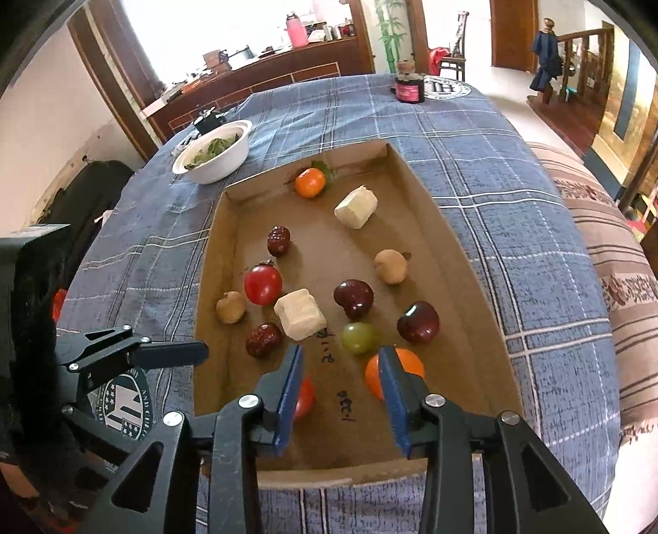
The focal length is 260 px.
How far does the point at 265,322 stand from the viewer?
8.47 inches

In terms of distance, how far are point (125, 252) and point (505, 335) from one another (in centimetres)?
53.9

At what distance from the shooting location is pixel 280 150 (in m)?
0.39

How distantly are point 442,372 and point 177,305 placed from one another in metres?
0.27

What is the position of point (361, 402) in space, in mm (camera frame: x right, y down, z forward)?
(22, 92, 160)

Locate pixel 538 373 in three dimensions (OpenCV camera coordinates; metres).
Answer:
(0.149, 0.073, 0.129)

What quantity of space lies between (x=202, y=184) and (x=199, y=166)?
0.229 ft

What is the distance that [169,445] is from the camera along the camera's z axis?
2.00 inches

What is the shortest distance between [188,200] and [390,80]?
48.0cm

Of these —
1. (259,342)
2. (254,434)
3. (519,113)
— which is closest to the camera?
(254,434)

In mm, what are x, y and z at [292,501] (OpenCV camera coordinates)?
(-28, 164, 127)

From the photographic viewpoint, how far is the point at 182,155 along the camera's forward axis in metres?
0.39

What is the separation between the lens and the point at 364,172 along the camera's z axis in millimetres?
299

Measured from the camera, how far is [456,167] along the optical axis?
0.27 m

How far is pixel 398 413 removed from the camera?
75 mm

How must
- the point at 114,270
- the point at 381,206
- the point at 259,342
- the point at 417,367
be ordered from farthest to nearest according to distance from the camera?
the point at 114,270 → the point at 381,206 → the point at 259,342 → the point at 417,367

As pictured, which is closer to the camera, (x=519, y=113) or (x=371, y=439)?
(x=371, y=439)

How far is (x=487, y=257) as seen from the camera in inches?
7.74

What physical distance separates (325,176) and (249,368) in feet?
0.70

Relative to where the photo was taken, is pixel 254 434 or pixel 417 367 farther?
pixel 417 367

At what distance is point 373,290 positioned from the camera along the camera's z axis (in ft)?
0.68

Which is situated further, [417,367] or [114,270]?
[114,270]

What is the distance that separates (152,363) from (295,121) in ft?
1.54
